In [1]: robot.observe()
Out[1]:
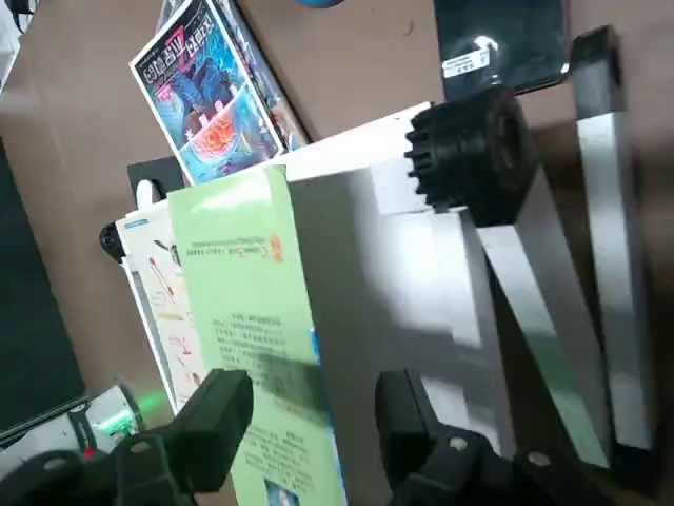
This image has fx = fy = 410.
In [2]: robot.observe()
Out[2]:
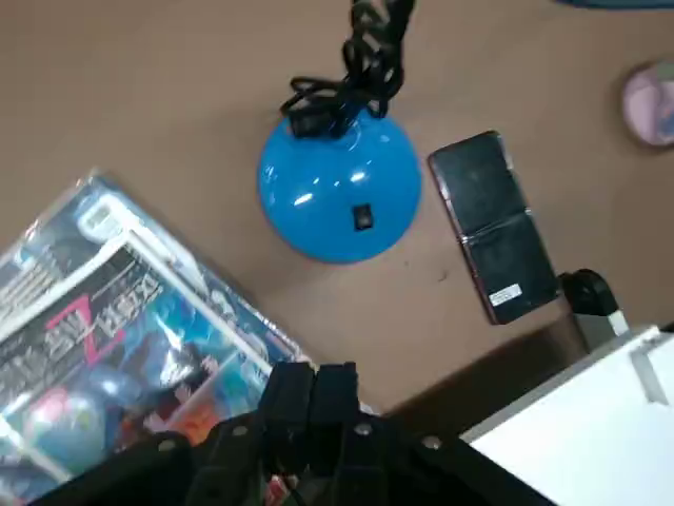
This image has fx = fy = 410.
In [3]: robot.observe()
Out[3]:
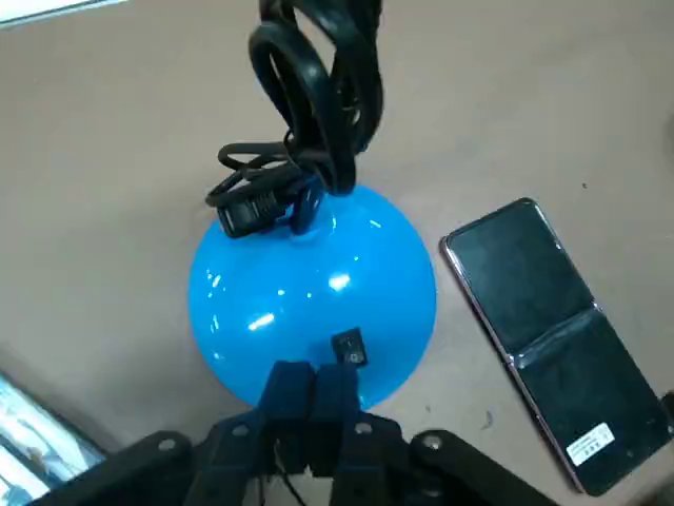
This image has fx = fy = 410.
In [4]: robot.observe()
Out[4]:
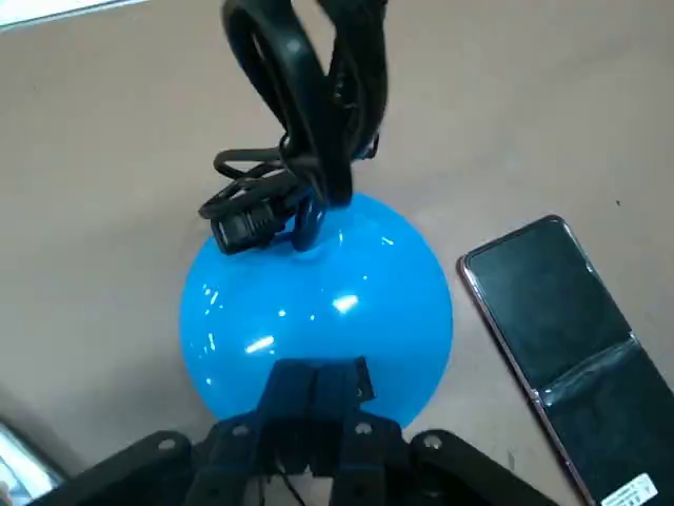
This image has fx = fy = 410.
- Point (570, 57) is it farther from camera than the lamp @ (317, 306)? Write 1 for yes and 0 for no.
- 1
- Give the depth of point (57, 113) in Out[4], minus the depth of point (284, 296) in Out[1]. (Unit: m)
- 0.066 m.
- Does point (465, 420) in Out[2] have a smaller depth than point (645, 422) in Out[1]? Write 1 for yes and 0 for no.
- 0
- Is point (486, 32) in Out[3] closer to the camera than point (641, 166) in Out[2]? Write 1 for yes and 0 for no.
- 1
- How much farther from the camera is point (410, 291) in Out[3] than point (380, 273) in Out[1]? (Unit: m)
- 0.034 m.
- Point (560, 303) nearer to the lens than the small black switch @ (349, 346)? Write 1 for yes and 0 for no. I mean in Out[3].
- 0
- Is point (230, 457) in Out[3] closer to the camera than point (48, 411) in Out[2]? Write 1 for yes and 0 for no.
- 1
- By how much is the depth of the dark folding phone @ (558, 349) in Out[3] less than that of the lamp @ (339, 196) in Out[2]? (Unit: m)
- 0.101 m.
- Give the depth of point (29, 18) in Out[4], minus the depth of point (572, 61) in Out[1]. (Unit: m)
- 0.049 m.
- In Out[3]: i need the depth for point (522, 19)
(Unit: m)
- About 0.313 m.
